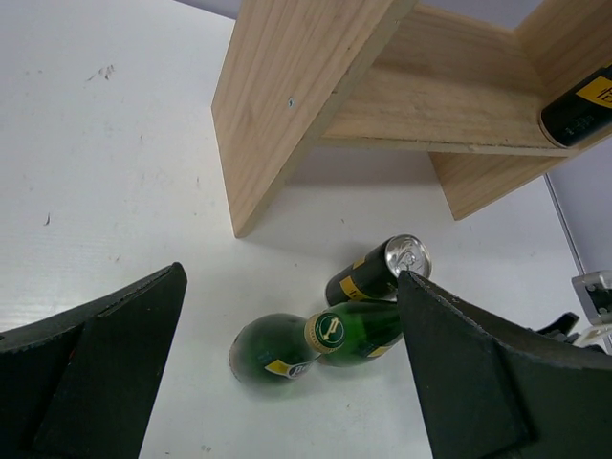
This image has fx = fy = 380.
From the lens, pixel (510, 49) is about 19.2 in away.
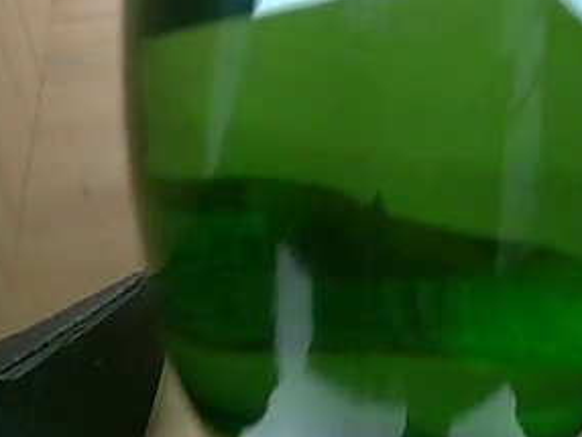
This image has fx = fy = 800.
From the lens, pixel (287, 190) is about 3.1 in away.
